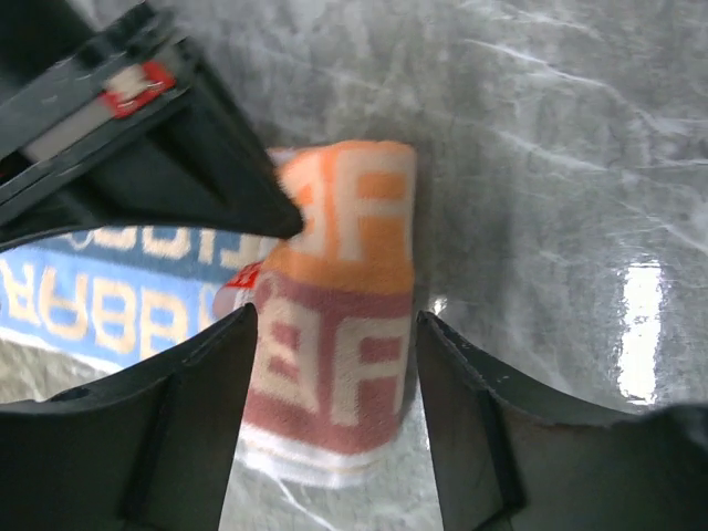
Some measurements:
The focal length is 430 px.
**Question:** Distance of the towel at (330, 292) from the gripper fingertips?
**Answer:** 1.8 cm

